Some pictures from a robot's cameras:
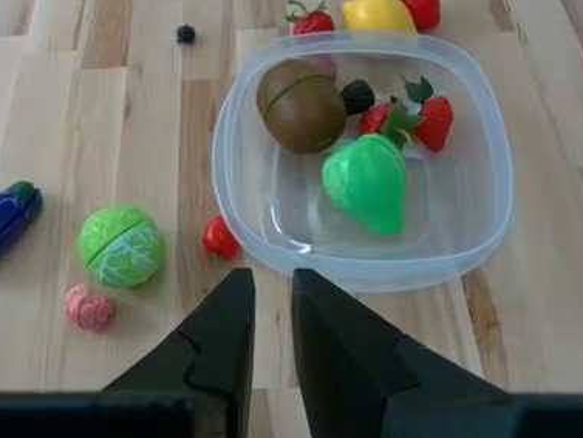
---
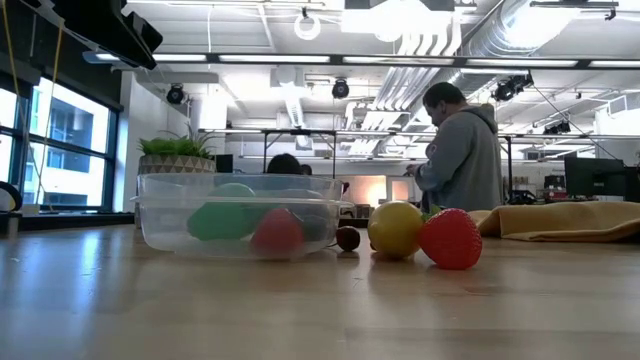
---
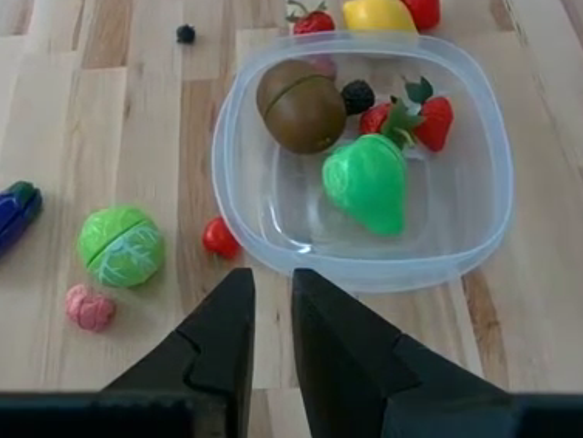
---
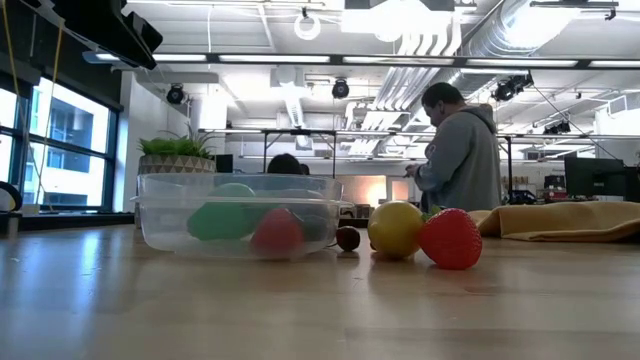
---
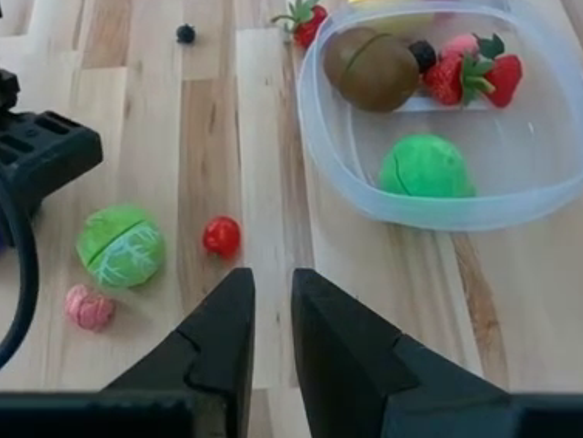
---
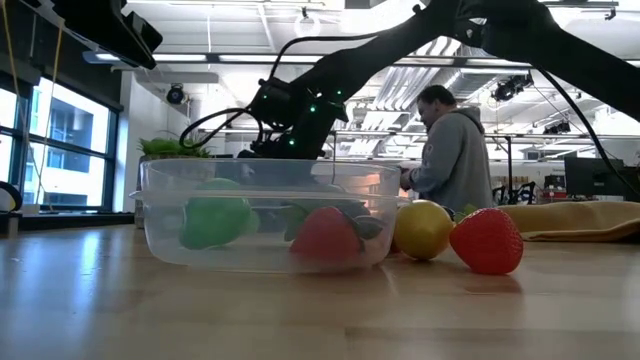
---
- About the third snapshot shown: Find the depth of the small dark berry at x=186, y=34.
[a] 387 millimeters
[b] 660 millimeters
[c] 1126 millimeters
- [a]
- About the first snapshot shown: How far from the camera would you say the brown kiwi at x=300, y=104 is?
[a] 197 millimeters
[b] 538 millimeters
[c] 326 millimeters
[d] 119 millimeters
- [c]
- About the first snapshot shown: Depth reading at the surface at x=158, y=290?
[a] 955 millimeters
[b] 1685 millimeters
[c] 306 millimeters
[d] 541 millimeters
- [c]
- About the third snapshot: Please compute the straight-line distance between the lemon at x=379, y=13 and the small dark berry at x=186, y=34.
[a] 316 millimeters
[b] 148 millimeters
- [b]
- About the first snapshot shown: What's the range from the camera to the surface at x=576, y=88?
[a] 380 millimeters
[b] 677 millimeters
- [a]
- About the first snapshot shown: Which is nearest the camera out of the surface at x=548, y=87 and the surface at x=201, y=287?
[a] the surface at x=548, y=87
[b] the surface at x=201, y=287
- [b]
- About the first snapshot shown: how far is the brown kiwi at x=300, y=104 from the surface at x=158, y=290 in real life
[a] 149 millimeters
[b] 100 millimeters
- [a]
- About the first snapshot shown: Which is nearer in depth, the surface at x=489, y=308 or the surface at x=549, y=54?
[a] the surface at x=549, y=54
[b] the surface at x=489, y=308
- [b]
